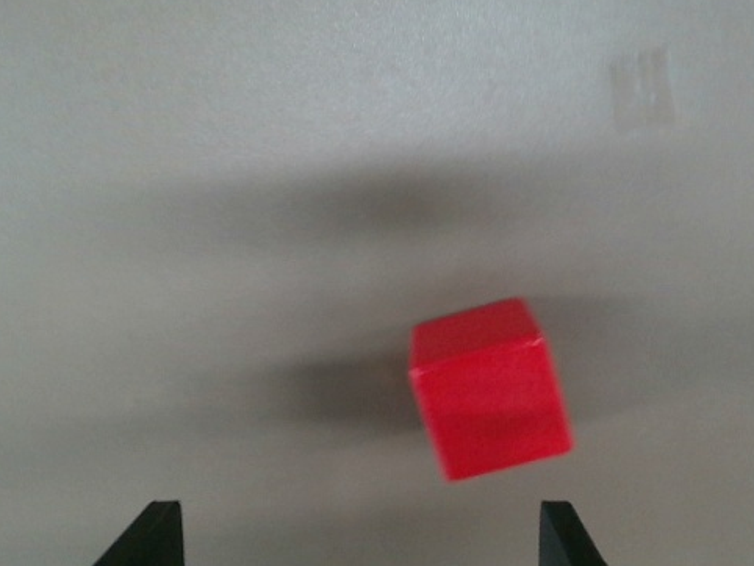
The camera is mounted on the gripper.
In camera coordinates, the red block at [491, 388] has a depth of 214 mm.
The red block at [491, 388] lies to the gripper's right.
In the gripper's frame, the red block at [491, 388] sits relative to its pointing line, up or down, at 22 mm up.
